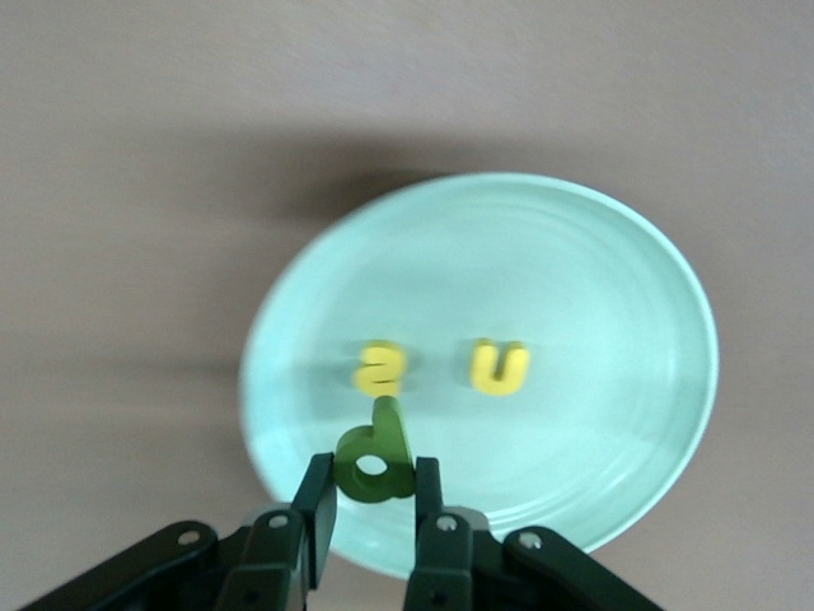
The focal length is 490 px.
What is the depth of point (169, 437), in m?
0.238
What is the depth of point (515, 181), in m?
0.177
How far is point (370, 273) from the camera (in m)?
0.202
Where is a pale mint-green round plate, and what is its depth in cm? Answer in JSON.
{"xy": [538, 261], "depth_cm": 20.6}
